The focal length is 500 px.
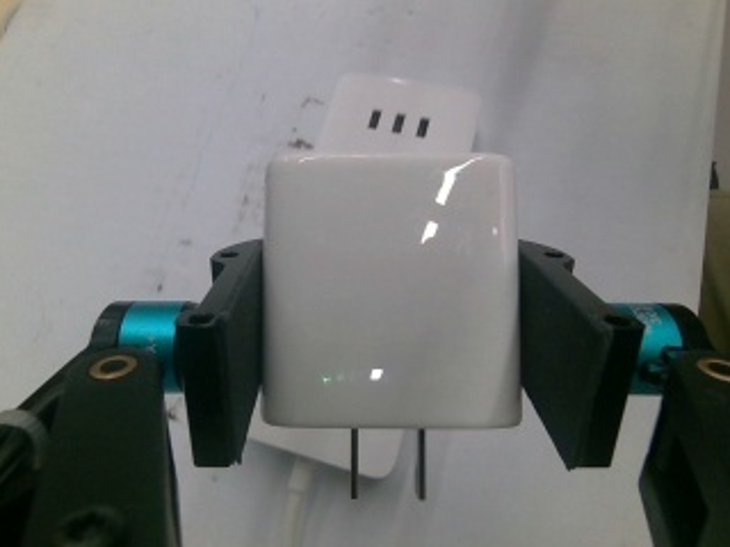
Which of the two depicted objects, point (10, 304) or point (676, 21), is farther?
point (676, 21)

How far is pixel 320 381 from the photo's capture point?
92mm

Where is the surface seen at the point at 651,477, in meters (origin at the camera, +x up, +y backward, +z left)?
(-0.031, -0.077, -0.043)

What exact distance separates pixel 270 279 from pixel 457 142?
0.21m

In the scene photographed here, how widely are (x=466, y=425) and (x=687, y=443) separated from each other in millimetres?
35

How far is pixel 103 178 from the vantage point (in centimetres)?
32.9

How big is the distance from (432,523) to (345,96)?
24.0 centimetres

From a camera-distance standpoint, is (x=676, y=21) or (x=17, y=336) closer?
(x=17, y=336)

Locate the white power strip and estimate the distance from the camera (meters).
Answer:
[407,112], 0.291 meters

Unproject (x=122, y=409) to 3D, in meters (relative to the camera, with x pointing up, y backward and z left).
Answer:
(-0.017, -0.061, 0.031)

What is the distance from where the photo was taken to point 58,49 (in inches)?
14.70

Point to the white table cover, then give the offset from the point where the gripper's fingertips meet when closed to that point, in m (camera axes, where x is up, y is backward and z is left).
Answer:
(85,172), offset (0.078, -0.218, 0.198)

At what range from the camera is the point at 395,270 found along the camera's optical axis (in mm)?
94

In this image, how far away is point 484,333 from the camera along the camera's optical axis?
94mm

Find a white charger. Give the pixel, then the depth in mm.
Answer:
(388, 301), 94 mm

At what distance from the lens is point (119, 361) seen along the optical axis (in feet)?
0.23

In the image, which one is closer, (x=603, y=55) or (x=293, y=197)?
(x=293, y=197)

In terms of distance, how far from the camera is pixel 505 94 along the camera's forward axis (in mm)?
327

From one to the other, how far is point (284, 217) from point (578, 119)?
280mm

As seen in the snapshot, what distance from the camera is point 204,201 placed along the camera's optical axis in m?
0.32
